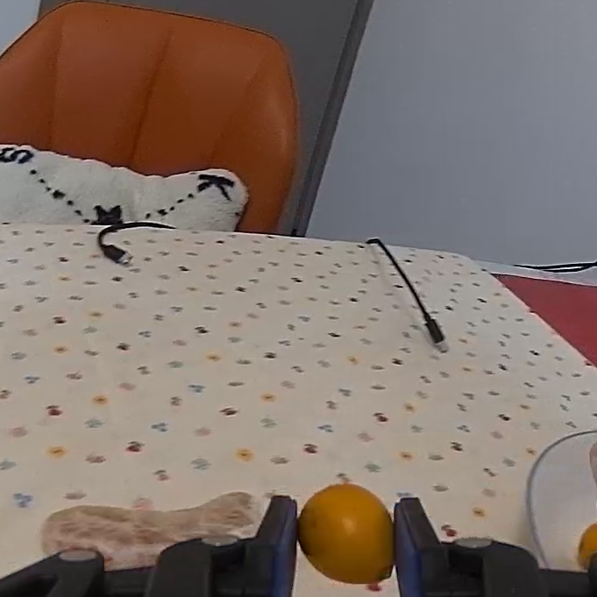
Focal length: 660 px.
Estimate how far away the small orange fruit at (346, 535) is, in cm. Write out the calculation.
Actual size ≈ 2.4 cm
Opposite edges: (346, 482), (346, 583)
Apparent size = 583 − 482 = 101 px
Depth = focal length × actual size / apparent size = 660 × 2.4 / 101 = 15.7 cm
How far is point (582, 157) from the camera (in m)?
1.092
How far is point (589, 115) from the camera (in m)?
1.069
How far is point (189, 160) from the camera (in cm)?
86.8
